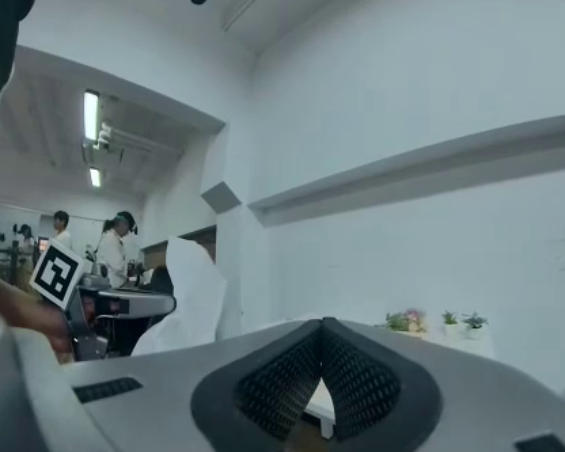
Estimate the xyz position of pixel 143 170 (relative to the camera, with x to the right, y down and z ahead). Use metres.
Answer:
(-3.259, -1.237, 4.378)

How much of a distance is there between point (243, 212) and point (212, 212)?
67.2cm

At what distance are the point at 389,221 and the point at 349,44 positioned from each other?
111.5 centimetres

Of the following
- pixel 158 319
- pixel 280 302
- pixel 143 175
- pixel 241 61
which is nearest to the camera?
pixel 158 319

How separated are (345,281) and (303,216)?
1.566 feet

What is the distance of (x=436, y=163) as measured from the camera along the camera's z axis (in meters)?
0.713

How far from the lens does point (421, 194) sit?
75.8 centimetres

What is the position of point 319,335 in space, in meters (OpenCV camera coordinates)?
(0.017, 0.055, 0.094)

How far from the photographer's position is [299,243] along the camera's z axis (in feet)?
4.140

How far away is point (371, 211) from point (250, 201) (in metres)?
0.825

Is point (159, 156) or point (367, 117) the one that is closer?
point (367, 117)

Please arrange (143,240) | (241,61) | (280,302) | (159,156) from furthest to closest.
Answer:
(143,240) > (159,156) > (241,61) > (280,302)

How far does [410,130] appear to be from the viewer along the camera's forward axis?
0.672 metres

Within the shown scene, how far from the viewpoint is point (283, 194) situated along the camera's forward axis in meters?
1.243

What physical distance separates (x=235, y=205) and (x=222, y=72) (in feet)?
3.898

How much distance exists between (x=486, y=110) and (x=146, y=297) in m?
1.048

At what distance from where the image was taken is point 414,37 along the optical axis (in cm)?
65.4

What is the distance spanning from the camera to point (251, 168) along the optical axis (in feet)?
4.847

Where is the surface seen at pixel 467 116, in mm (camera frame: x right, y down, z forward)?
(661, -409, 503)

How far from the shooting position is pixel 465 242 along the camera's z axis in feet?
1.987

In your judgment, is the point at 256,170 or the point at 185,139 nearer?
the point at 256,170

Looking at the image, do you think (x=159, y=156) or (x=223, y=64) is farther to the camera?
(x=159, y=156)

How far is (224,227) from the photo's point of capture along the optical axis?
1602 mm
